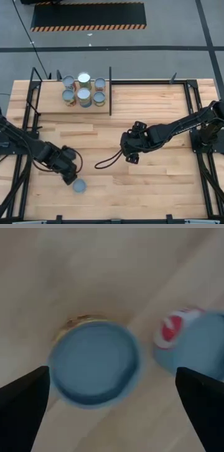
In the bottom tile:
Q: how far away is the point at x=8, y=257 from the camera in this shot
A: 13.4 centimetres
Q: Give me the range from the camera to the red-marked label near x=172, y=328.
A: 16.3 centimetres
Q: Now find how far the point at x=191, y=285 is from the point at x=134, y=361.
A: 8.4 centimetres
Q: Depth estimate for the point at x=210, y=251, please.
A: 17.4 centimetres
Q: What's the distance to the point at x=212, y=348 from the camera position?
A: 17.4 centimetres
